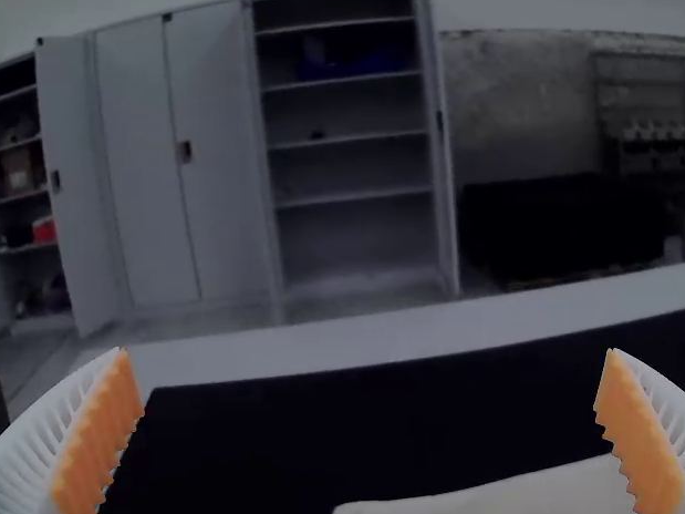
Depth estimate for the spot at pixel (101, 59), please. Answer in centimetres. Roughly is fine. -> 330 cm
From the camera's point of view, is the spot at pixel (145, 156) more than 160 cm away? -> yes
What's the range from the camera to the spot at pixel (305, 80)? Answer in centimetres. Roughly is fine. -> 361 cm
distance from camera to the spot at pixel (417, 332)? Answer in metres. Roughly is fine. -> 1.02 m
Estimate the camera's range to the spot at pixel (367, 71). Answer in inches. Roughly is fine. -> 141 in
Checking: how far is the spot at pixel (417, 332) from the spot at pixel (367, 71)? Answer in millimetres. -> 2845 mm
